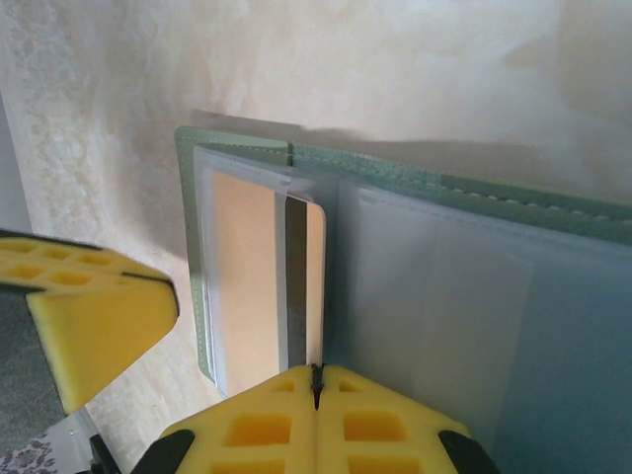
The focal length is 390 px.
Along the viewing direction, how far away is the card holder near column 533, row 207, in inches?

2 inches

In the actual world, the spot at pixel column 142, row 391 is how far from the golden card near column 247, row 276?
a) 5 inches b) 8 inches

b

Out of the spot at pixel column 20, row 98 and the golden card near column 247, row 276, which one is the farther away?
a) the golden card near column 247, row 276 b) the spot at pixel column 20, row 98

b

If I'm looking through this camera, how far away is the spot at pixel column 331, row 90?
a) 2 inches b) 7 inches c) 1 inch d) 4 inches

d

